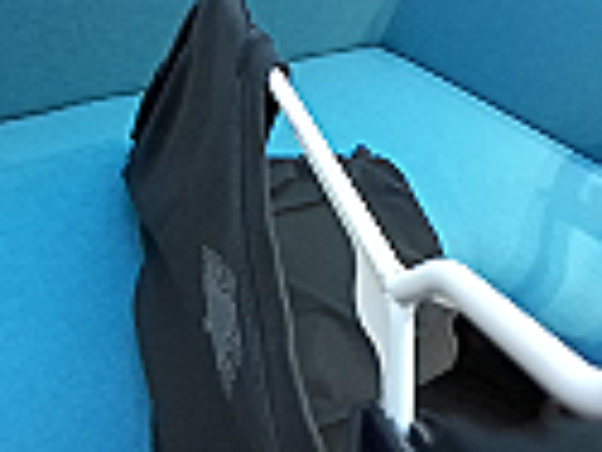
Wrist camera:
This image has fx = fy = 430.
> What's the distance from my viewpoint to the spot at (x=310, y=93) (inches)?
about 29.0 in
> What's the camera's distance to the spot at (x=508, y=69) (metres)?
about 0.905 m
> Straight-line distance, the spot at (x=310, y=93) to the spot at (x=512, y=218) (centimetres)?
about 39.8 cm
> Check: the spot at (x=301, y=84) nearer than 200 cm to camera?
yes
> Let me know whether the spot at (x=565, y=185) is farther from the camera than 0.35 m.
yes
